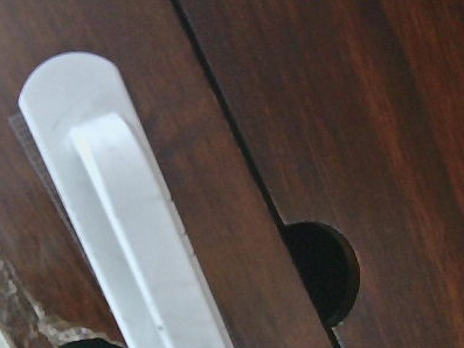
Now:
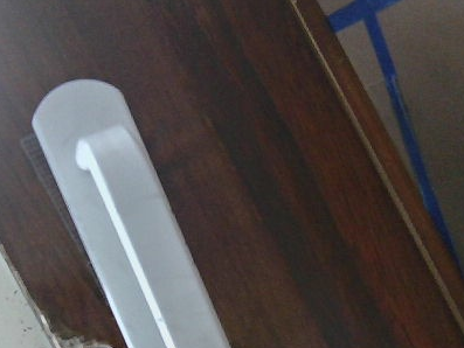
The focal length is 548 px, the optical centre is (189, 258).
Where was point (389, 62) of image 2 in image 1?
out of view
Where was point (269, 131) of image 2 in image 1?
[367, 42]
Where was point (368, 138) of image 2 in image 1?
out of view
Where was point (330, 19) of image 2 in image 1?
out of view
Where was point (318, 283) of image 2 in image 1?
[421, 278]
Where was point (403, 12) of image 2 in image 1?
out of view
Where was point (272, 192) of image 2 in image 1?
[366, 140]
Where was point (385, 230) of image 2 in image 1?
out of view
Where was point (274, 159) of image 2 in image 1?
[371, 88]
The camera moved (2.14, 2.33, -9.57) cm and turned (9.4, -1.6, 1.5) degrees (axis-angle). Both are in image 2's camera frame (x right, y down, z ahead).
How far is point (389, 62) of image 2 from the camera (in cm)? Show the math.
Same point in image 1: out of view, so can't triangulate
Depth ≈ 27.0 cm
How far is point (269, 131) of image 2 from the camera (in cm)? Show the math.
Same point in image 1: (367, 42)
Lens distortion: small
Corrected for the turn = (367, 42) rotated by (-9.4, 1.6, -1.5) degrees = (370, 134)
Disparity in x = 370 − 269 = 101 px
Pixels from centre = 370 − 189 = 181 px
Depth = (focal length × move right − pixels from centre × move ahead) ÷ disparity = (548 × 2.14 − 181 × (-9.57)) ÷ 101 = (1172.72 − (-1732.17)) ÷ 101 = 2904.89 ÷ 101 = 28.8 cm
